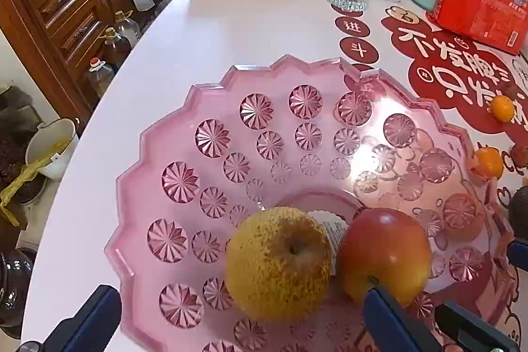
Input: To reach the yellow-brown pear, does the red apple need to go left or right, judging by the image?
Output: left
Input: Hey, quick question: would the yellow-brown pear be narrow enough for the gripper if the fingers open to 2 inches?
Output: no
